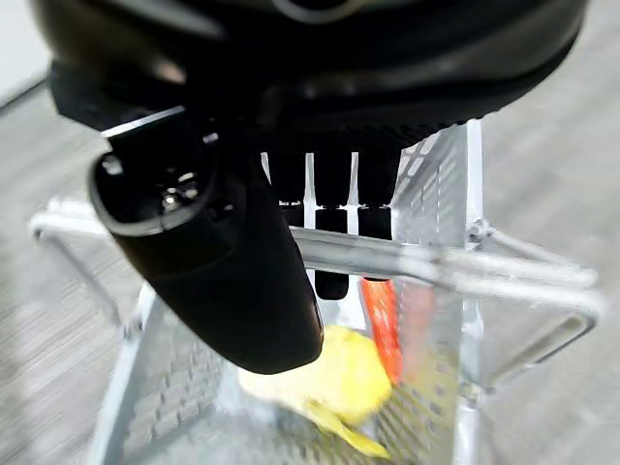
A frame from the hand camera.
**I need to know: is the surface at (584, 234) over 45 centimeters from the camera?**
Yes

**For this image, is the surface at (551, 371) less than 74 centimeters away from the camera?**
Yes

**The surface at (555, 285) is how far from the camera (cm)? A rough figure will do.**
Approx. 12 centimeters

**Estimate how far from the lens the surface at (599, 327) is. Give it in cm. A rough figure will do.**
Approx. 51 centimeters

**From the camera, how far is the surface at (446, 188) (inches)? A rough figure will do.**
Approx. 10 inches

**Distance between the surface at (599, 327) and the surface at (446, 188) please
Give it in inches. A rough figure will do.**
Approx. 20 inches

